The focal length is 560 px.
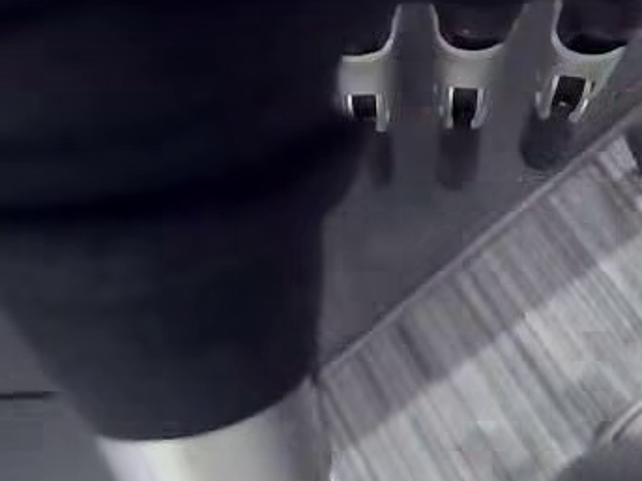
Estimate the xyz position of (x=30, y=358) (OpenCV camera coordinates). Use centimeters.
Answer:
(-12.5, 5.2, 25.5)

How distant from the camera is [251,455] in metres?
0.078

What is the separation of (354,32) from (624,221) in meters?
0.635

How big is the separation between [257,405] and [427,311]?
66.3 cm

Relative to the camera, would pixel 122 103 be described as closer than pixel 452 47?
Yes

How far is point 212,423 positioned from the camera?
73 millimetres

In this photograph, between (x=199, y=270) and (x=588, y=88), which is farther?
(x=588, y=88)

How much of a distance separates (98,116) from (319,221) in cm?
2.7

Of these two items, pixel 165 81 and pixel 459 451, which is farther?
pixel 459 451

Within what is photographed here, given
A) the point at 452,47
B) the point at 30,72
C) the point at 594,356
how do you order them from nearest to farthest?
the point at 30,72
the point at 452,47
the point at 594,356

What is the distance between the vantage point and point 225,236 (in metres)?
0.057

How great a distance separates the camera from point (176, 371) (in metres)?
0.067

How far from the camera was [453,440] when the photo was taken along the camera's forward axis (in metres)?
0.652

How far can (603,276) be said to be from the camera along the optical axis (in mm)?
598

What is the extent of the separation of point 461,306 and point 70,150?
26.57 inches

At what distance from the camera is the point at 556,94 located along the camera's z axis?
0.147 metres

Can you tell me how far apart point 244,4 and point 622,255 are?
0.641m

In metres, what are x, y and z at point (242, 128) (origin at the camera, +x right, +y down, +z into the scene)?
(-0.007, -0.010, 0.054)

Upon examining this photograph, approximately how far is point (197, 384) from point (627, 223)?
24.99 inches

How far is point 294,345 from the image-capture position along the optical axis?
6.8 cm

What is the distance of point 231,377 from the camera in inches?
2.64

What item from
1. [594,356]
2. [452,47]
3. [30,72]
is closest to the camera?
[30,72]

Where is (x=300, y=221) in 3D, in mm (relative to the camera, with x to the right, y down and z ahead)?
(-2, -2, 62)
